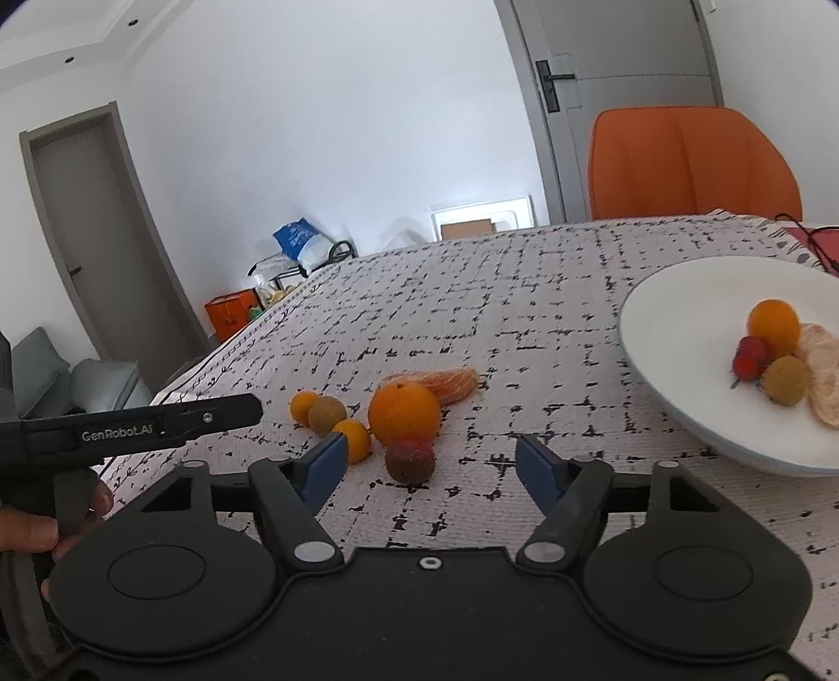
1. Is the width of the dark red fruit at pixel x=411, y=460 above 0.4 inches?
Yes
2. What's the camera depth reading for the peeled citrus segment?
It's roughly 9 inches from the lens.
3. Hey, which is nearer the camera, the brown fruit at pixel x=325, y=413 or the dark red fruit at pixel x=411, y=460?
The dark red fruit is in front.
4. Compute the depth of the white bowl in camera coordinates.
Approximately 9 inches.
